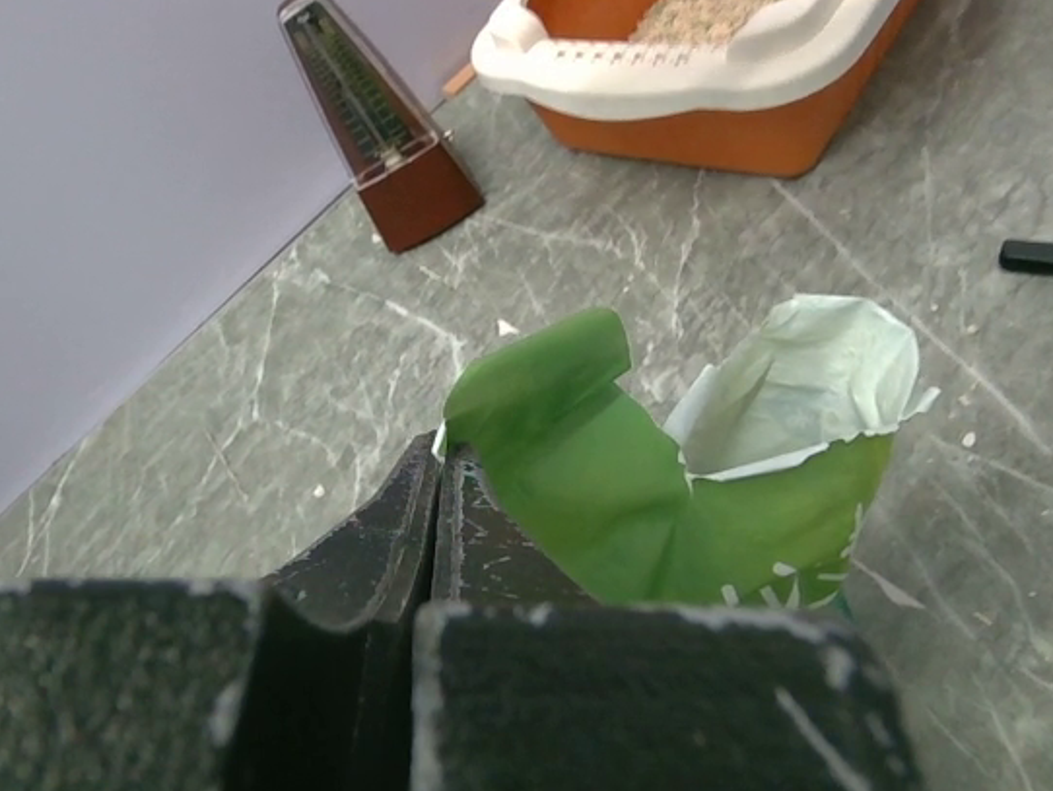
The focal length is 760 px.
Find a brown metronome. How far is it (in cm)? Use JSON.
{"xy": [414, 189], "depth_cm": 61.9}
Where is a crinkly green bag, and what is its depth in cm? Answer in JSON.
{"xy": [735, 504], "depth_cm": 21.4}
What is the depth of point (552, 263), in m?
0.573
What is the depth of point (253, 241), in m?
0.752
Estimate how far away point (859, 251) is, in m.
0.462
